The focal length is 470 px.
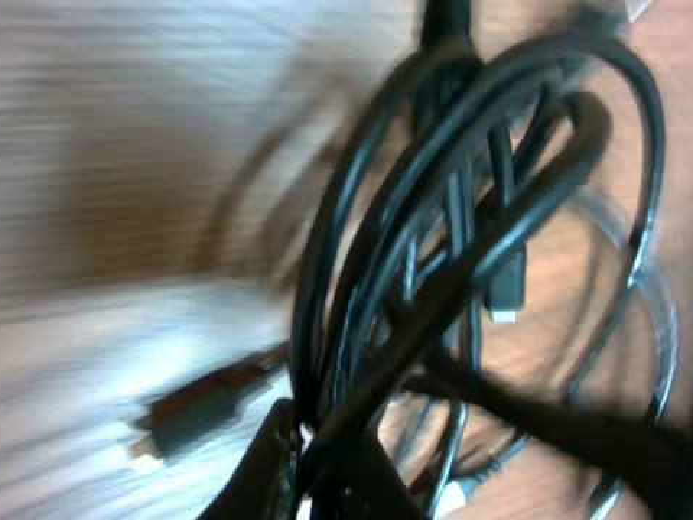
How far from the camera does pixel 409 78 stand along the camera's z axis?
0.11 m

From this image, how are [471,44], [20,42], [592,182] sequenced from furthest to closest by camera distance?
[592,182] → [471,44] → [20,42]

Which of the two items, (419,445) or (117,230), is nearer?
(117,230)

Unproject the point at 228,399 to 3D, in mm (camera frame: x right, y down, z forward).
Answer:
(-34, 40, 133)

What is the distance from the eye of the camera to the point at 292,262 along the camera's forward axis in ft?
0.42

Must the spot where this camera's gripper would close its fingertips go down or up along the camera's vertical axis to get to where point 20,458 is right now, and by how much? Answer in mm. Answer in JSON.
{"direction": "down", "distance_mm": 18}

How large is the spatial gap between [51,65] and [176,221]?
0.140 feet

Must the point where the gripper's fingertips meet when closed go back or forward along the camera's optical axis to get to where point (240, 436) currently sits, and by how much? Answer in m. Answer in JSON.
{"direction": "forward", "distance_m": 0.042}

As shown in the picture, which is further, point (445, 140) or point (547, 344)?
point (547, 344)

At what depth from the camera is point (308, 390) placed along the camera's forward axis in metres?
0.10

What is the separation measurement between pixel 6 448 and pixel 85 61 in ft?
0.32

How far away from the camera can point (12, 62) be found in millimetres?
95

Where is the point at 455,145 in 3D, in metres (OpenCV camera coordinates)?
(0.022, -0.023, 0.096)

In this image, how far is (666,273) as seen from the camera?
17.8cm

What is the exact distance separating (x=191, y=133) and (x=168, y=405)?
0.241ft

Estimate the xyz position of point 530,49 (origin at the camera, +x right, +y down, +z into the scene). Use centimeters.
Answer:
(4.2, -4.8, 10.9)

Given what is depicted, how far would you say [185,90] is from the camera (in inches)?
4.25

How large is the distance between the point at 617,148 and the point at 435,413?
0.344ft

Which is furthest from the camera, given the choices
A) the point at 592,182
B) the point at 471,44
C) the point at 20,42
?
the point at 592,182

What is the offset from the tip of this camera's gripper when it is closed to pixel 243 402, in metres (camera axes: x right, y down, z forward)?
(-0.025, 0.007, 0.039)

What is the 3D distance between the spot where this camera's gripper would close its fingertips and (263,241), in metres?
0.05

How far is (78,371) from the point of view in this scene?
11.7 cm

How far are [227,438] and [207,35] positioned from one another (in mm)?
108

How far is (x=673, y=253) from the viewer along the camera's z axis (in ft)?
0.58

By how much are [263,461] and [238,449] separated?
79mm

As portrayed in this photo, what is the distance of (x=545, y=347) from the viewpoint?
16.8cm

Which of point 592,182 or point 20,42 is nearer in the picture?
point 20,42
